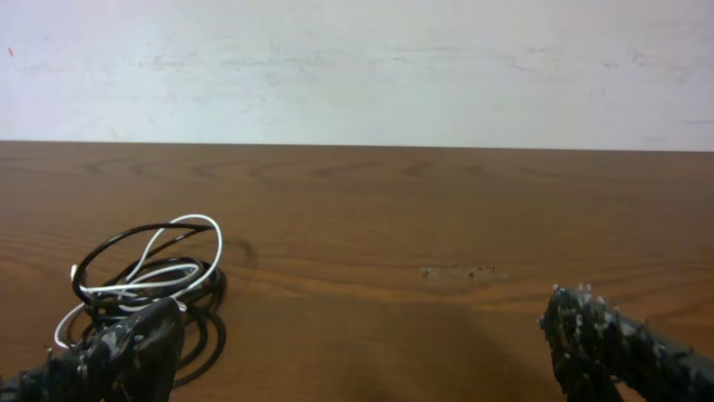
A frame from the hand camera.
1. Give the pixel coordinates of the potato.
This photo doesn't show any potato.
